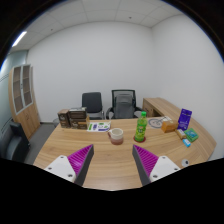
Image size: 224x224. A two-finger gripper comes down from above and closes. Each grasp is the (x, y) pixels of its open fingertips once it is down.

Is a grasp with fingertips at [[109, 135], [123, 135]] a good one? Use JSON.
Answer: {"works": true}

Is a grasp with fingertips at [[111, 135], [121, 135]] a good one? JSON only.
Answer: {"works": false, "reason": "too_narrow"}

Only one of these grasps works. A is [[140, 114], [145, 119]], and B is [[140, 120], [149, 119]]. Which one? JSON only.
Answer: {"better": "A", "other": "misses"}

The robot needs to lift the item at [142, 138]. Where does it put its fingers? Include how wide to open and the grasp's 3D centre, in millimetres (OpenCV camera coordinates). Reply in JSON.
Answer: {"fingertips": [[137, 117], [146, 116]], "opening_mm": 61, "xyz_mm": [175, 30, 493]}

